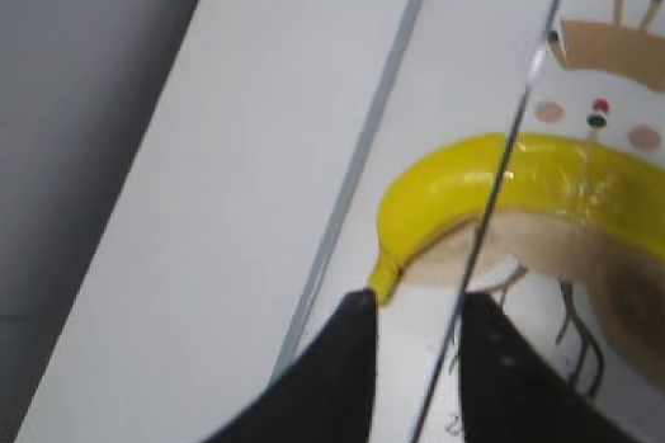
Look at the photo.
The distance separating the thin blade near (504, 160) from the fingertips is 170 millimeters.
